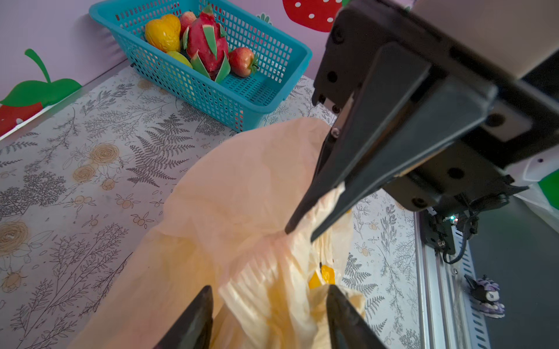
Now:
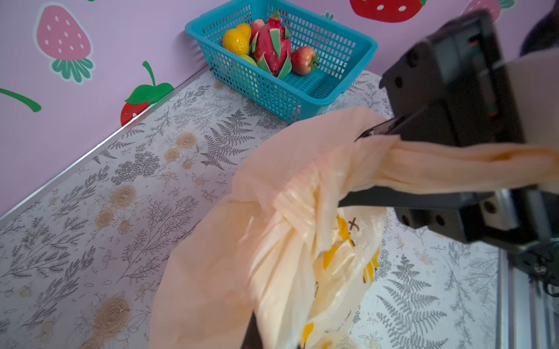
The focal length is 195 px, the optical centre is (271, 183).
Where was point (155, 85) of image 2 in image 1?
[49, 81]
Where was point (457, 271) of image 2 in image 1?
[388, 256]
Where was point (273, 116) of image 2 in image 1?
[214, 121]
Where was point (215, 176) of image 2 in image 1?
[148, 195]
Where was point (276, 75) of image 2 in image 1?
[214, 77]
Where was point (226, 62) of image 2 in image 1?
[151, 58]
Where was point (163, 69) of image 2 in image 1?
[61, 62]
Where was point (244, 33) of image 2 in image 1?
[172, 26]
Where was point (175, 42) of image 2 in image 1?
[78, 27]
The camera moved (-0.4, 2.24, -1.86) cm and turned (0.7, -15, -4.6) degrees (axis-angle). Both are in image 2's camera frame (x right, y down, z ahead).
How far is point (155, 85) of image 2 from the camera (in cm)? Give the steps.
In image 1: (49, 81)
Lens distortion: small, but non-square pixels can throw off triangulation
Depth by eye ≈ 45.6 cm
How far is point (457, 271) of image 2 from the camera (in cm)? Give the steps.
In image 1: (388, 256)
Lens distortion: small, but non-square pixels can throw off triangulation
Depth by eye ≈ 31.8 cm
